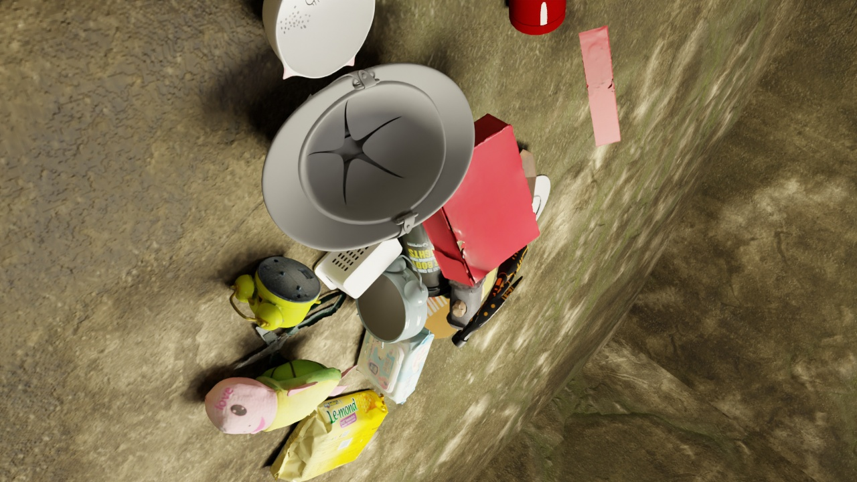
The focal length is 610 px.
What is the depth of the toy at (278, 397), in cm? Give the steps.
Edge pixels: (205, 409), (351, 368)
True size ≈ 22.1 cm
Size in the image = sqrt((351 - 205)^2 + (409 - 368)^2) = 152 px
Distance from the camera = focal length * true size / size in the image = 610 * 22.1 / 152 = 88.7 cm
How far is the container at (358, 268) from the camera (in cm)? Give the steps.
Edge pixels: (343, 292), (397, 238)
True size ≈ 11.0 cm
Size in the image = sqrt((397 - 343)^2 + (292 - 238)^2) = 76 px
Distance from the camera = focal length * true size / size in the image = 610 * 11.0 / 76 = 88.3 cm
